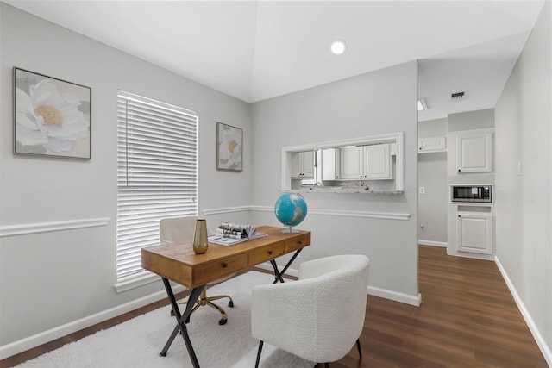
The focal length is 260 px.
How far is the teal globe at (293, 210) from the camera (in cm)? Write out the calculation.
Endpoints: (291, 192), (291, 233)
Actual size ≈ 36.4 cm
Size in pixels = 233 − 192 = 41 px
Depth = focal length × actual size / size in pixels = 260 × 36.4 / 41 = 230.8 cm
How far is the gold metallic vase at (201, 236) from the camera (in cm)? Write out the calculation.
Endpoints: (200, 218), (200, 254)
Actual size ≈ 23.5 cm
Size in pixels = 254 − 218 = 36 px
Depth = focal length × actual size / size in pixels = 260 × 23.5 / 36 = 169.7 cm
